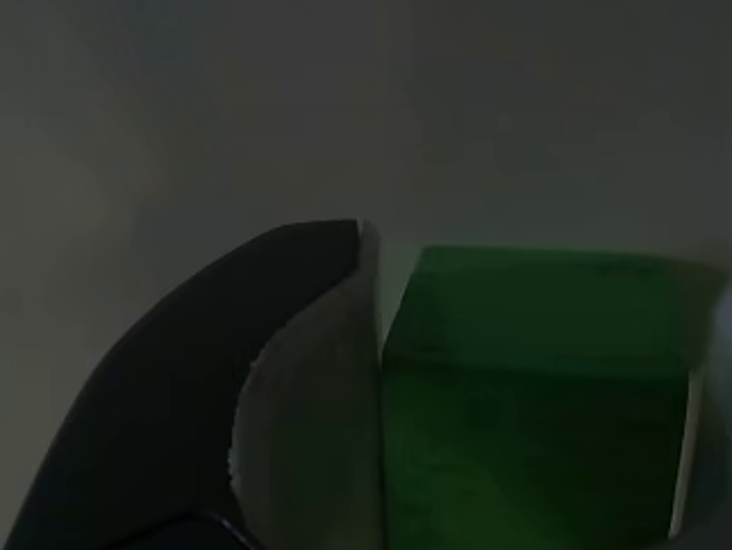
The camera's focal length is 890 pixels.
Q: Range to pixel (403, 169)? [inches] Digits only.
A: 5.8
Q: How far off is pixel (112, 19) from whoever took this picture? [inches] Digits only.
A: 5.8
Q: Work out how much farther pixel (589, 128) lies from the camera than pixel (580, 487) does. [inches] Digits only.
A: 1.1
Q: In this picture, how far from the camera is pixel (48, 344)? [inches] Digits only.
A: 7.1
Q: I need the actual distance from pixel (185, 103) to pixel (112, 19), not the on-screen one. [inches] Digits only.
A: 0.7
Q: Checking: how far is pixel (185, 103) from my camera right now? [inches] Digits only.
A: 5.9
